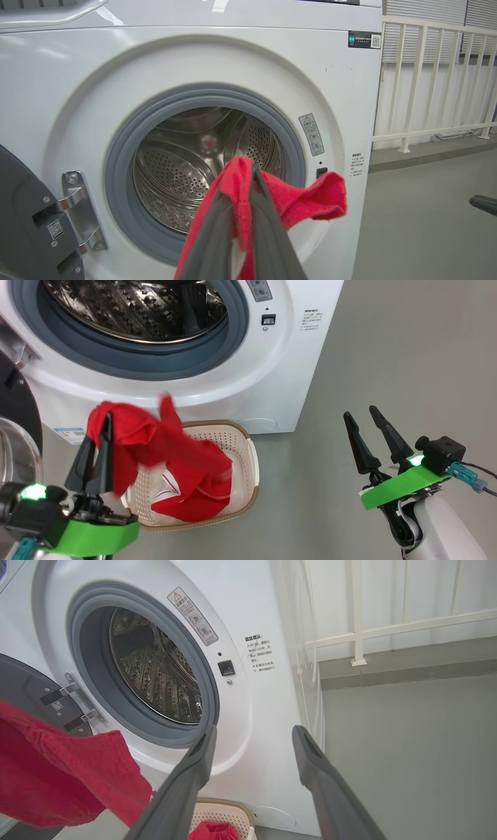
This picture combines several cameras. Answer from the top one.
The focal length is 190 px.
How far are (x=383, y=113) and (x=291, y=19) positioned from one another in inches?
48.35

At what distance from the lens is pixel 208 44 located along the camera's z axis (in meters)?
0.25

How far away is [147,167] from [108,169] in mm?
318

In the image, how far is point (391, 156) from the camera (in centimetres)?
120.4

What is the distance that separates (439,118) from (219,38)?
164.2 centimetres

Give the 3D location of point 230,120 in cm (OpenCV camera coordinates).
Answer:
(-5.3, -4.5, 59.1)

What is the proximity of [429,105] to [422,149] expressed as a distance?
292 millimetres

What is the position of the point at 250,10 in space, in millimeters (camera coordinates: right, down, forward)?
(4, -160, 239)

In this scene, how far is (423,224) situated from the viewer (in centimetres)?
75.4

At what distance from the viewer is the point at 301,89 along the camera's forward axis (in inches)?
11.61

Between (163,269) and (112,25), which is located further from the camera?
(163,269)

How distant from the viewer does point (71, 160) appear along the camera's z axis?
0.792ft

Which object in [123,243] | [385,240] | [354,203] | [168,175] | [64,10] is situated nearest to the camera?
[64,10]

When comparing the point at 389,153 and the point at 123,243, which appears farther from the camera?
the point at 389,153

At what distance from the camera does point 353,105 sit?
1.008 feet

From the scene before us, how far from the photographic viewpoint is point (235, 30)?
24.1 cm

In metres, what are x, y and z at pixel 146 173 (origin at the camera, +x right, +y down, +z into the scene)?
(-0.293, 0.109, 0.542)

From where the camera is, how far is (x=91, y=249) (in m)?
0.27

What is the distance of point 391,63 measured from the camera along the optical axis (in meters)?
1.09

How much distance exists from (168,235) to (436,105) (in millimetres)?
1677

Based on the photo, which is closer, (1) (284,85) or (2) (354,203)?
(1) (284,85)

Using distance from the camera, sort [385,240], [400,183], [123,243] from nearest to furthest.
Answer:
1. [123,243]
2. [385,240]
3. [400,183]

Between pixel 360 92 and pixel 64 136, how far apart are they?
42.9 cm
